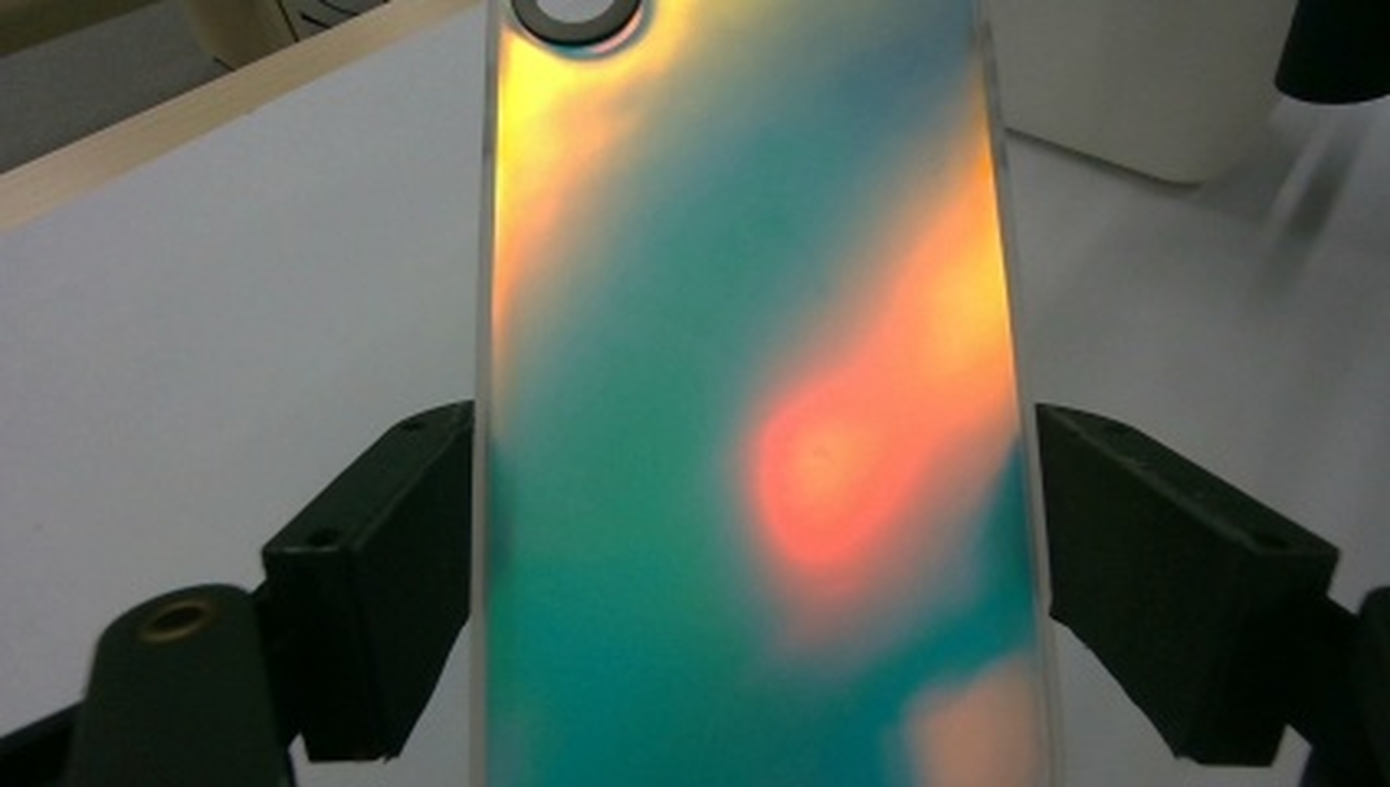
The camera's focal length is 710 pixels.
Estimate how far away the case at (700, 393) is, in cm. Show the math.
Actual size ~ 6.0 cm
Edge pixels: (483, 393), (1014, 393)
Size in the image = 1014 - 483 = 531 px
Depth = focal length * actual size / size in the image = 710 * 6.0 / 531 = 8.0 cm
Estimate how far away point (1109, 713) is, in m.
0.162
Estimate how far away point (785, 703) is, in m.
0.076
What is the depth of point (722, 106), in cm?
8.5
